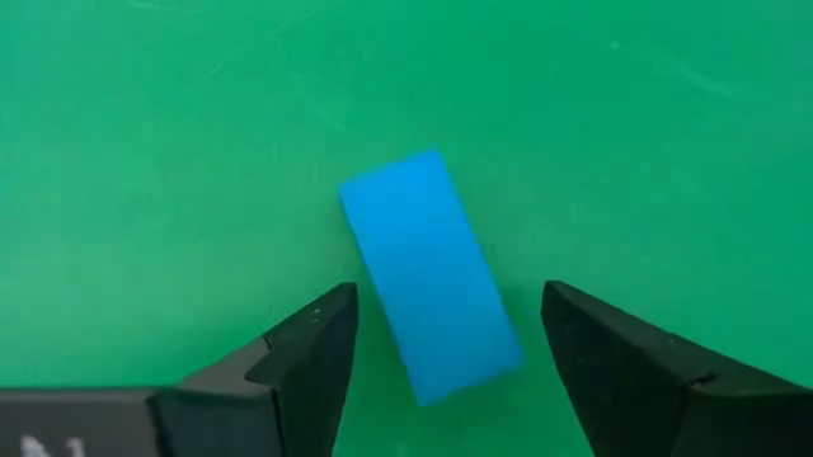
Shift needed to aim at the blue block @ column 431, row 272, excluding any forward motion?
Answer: left 0.2 in, up 0.4 in
